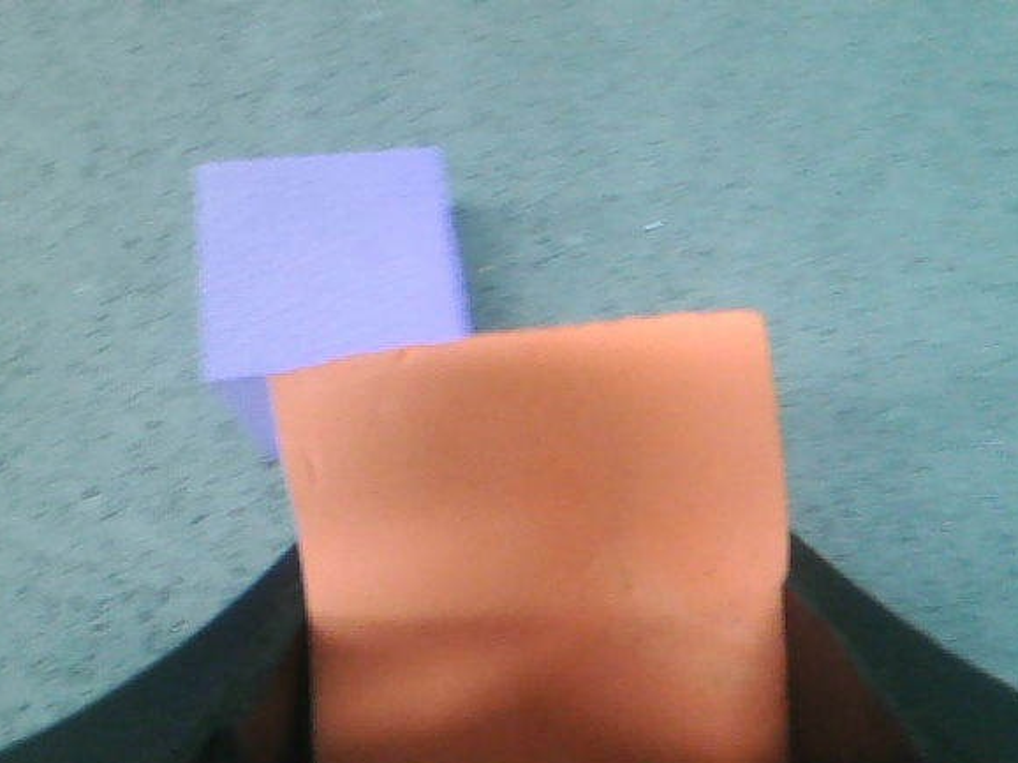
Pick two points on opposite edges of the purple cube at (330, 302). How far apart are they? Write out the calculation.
Physical size ≈ 6.1 cm
Edges: (202, 311), (464, 293)
Size in the image = √((464 - 202)² + (311 - 293)²) = 263 px
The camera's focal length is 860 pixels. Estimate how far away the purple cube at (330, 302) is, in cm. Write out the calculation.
Distance = focal length · physical size / size in the image = 860 · 6.1 / 263 = 19.9 cm
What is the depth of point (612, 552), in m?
0.096
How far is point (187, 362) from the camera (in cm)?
26.1
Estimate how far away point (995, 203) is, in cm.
29.9
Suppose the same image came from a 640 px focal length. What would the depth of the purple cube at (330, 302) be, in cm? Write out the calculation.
Distance = focal length · physical size / size in the image = 640 · 6.1 / 263 = 14.8 cm
